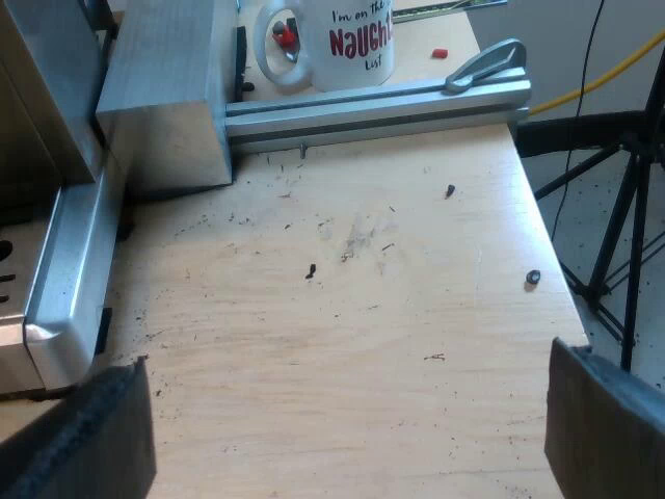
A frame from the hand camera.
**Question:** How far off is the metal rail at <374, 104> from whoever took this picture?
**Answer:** 501 mm.

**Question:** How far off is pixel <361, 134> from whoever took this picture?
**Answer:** 516 mm.

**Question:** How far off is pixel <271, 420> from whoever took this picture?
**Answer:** 363 mm.

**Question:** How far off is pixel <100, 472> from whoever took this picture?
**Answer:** 82 mm.

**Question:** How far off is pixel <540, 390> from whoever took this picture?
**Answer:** 359 mm.

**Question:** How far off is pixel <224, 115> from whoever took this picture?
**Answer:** 498 mm.

